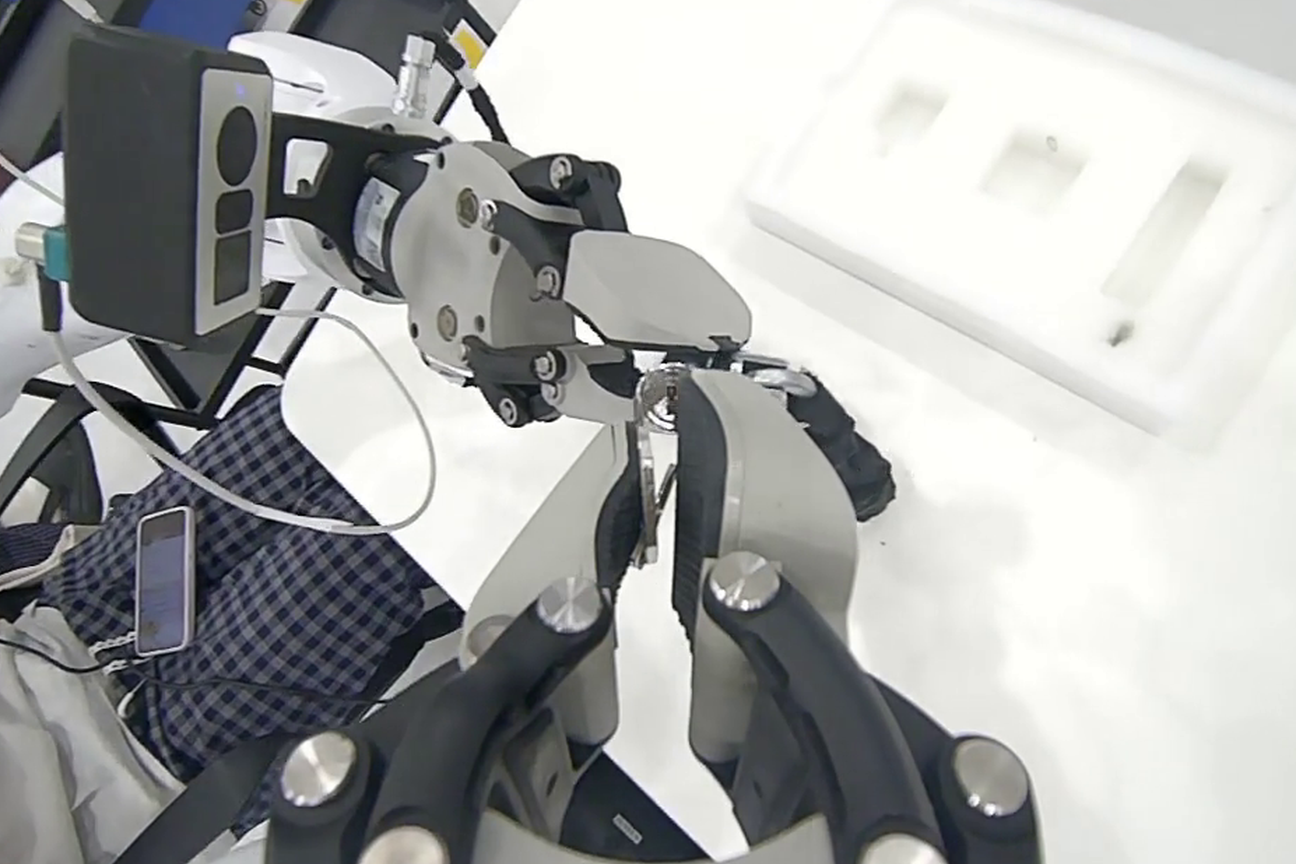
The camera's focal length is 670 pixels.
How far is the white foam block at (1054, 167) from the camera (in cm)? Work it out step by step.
Actual size: about 30.5 cm
Endpoints: (850, 60), (1281, 286)
Size in pixels = sqrt((1281 - 850)^2 + (286 - 60)^2) = 487 px
Distance from the camera = focal length * actual size / size in pixels = 670 * 30.5 / 487 = 42.0 cm
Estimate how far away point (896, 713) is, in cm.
7.8
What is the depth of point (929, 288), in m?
0.417
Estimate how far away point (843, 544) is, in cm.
9.8
